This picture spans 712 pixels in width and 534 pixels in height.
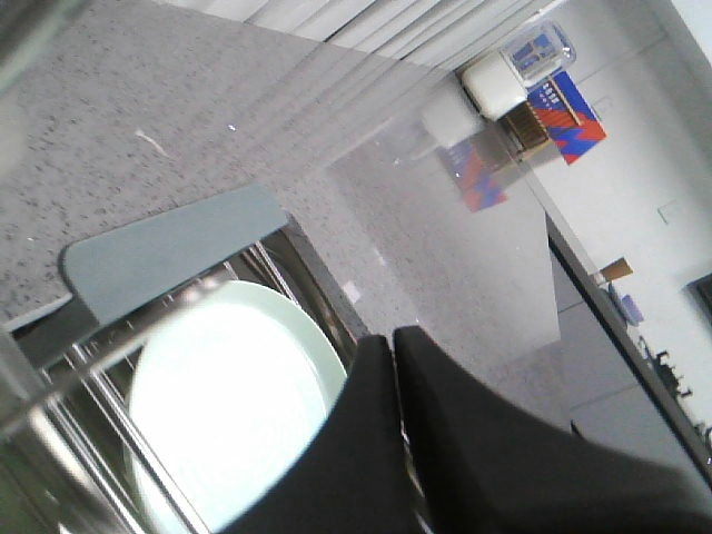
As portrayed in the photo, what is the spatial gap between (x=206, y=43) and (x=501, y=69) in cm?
124.4

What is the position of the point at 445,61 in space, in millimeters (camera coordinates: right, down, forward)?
(246, -439, 1338)

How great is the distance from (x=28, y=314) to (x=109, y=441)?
0.08 metres

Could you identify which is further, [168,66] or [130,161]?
[168,66]

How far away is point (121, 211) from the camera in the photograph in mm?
265

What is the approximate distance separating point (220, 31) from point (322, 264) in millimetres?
213

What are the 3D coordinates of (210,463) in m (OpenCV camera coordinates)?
(-0.073, 0.121, 0.297)

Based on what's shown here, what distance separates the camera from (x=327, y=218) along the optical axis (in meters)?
0.46

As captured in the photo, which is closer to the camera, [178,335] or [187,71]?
[178,335]

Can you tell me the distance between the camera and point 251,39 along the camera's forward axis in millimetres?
503

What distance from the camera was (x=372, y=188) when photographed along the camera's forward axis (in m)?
0.58

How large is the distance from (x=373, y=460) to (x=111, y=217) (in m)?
0.23

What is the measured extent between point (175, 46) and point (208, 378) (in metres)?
0.23

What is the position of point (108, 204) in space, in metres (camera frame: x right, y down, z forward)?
(-0.112, -0.018, 0.260)

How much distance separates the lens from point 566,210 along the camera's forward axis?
1.83 metres

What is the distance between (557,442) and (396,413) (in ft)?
0.09

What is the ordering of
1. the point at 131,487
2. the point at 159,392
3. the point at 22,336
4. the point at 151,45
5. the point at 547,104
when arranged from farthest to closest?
the point at 547,104 → the point at 151,45 → the point at 159,392 → the point at 131,487 → the point at 22,336

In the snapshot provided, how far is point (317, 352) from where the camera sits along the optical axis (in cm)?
38.4

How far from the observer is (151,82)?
33.7 centimetres

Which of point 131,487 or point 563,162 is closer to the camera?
point 131,487

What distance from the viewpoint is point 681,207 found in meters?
1.78

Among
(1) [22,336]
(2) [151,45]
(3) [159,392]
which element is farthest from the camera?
(2) [151,45]

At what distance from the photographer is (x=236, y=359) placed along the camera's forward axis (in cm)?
33.9
